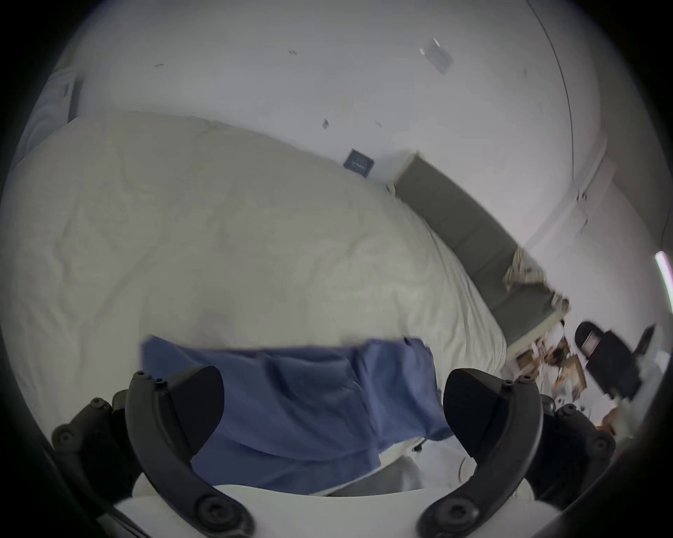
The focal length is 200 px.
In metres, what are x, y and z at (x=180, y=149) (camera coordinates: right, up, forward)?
(-0.426, 0.328, 0.366)

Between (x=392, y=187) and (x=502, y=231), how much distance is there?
745 millimetres

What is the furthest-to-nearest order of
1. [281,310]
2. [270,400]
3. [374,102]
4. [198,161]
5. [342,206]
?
[374,102]
[342,206]
[198,161]
[281,310]
[270,400]

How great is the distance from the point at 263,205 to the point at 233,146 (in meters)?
0.366

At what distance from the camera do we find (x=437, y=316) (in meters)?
0.474

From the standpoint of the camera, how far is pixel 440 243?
82.2 cm

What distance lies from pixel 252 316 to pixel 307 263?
148mm

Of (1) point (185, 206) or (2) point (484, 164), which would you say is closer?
(1) point (185, 206)

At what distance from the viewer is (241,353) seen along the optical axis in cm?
20.1

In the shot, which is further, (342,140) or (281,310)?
(342,140)

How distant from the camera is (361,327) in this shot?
0.326 m

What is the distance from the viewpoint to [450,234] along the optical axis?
0.835 meters

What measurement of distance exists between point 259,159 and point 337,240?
0.391 m

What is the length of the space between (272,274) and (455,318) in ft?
1.712

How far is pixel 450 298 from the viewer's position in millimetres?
575

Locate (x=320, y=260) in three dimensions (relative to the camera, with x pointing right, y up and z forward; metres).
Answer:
(-0.030, 0.018, 0.379)

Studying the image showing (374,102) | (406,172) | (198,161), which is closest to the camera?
(198,161)

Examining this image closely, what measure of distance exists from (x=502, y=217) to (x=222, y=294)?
2.187 meters

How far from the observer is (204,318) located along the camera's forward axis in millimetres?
197

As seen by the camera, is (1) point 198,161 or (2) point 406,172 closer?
(1) point 198,161

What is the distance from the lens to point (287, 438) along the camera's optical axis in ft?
0.504

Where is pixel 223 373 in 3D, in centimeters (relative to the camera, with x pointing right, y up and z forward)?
(-11.9, -10.9, 17.0)

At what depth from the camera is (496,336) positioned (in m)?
0.538
